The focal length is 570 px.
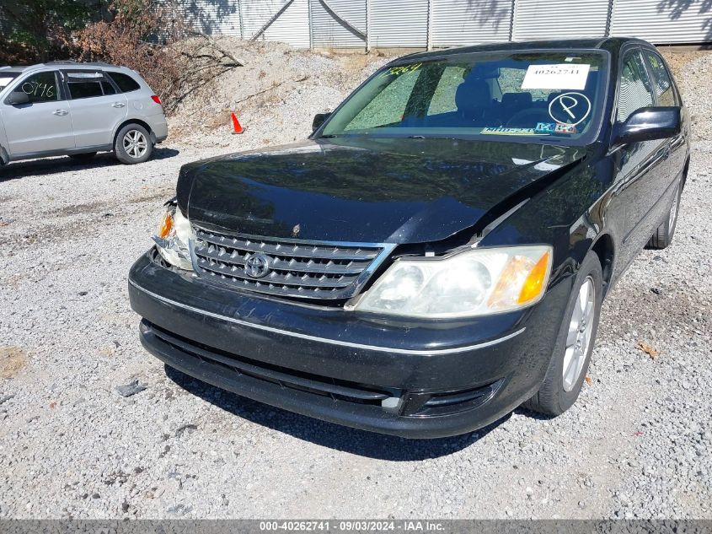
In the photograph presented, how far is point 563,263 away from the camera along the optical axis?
2297 mm

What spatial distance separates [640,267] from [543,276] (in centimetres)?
303

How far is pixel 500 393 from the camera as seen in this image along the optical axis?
7.09ft

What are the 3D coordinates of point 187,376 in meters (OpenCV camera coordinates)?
(-0.96, 0.63, 3.27)

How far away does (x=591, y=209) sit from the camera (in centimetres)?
256

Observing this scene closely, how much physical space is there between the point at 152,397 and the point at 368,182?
168 centimetres

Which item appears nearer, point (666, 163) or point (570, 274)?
point (570, 274)

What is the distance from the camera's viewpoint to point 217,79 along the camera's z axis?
54.1 feet

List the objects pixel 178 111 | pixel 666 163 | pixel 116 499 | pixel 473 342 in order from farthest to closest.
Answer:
pixel 178 111
pixel 666 163
pixel 116 499
pixel 473 342

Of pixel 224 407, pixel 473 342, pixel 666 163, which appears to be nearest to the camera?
pixel 473 342

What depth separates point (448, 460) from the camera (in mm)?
2576

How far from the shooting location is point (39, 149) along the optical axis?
9430mm

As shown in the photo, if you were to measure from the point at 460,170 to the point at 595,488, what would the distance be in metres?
1.45

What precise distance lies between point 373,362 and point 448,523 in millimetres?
743

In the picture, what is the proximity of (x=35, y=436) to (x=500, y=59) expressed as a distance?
3.40 m

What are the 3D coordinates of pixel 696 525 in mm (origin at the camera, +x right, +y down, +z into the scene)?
(1278, 971, 2152)

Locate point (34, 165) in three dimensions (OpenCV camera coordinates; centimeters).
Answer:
(-594, -187, 1060)

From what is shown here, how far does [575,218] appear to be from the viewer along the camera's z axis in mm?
2402

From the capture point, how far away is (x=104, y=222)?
21.7ft

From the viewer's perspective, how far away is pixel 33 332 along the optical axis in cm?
383

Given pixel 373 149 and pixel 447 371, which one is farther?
pixel 373 149

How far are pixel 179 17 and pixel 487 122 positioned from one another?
56.4ft
